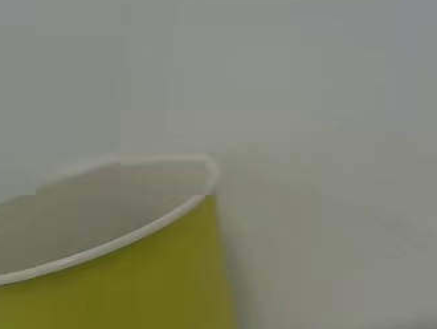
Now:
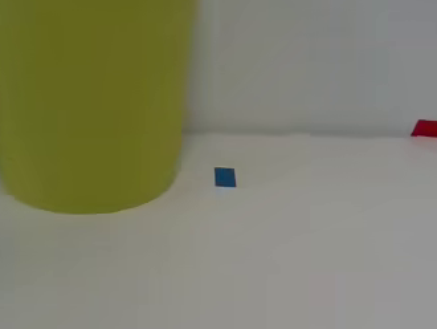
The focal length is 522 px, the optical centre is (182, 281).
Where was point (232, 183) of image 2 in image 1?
out of view
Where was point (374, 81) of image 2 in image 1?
out of view
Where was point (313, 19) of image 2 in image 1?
[358, 233]
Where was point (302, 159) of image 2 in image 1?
out of view
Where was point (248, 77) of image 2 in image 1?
[304, 302]
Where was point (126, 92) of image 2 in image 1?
out of view
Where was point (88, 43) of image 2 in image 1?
out of view
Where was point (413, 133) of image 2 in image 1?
out of view
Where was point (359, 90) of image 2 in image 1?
[431, 284]
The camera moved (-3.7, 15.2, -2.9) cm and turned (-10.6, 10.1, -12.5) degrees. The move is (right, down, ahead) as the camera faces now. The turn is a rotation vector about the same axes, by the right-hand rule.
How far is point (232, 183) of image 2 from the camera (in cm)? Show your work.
Match in image 1: out of view, so can't triangulate
Depth by eye ≈ 47.2 cm
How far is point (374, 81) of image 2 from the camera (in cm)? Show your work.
Match in image 1: out of view, so can't triangulate
Depth by eye ≈ 54.2 cm
